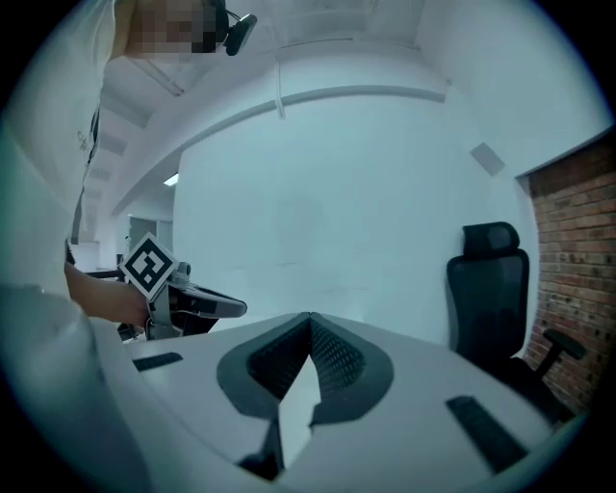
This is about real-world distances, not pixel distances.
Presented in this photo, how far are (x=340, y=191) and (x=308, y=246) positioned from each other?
0.319 m

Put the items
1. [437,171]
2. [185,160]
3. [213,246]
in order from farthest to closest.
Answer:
[185,160] → [213,246] → [437,171]

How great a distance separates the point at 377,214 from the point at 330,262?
1.062 feet

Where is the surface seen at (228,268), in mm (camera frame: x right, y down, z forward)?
(-482, 135, 806)

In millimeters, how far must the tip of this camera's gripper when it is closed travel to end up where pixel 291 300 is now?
663

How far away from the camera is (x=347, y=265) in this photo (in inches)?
26.43

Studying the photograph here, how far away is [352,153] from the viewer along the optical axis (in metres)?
0.678

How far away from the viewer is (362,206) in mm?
665

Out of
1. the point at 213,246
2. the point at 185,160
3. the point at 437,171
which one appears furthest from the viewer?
the point at 185,160

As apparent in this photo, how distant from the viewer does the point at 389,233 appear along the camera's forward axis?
2.089ft

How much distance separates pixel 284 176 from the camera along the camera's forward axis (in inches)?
29.35

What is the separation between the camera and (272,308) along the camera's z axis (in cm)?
74.1

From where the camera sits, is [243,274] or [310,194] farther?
[243,274]

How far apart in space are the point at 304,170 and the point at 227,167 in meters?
0.541

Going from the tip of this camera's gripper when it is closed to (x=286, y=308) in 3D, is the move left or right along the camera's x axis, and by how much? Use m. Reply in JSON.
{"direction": "left", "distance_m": 0.112}

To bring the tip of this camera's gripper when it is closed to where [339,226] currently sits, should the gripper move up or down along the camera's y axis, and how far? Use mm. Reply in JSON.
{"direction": "up", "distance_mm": 143}

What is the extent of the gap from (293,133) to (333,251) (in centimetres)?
73.4

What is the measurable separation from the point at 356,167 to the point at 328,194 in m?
0.206

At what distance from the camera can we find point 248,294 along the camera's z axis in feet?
2.538

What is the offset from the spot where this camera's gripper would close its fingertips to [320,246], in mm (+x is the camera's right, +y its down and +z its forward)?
(65, -51, 593)

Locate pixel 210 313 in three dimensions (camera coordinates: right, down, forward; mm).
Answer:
(-149, 103, 185)

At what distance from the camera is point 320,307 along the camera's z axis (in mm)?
689

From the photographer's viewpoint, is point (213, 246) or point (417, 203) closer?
point (417, 203)

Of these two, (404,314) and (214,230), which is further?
(214,230)

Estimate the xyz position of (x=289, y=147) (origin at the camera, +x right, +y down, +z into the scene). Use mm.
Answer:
(-114, -564, 744)

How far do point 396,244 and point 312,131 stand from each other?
2.527 ft

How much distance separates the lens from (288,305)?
0.724 metres
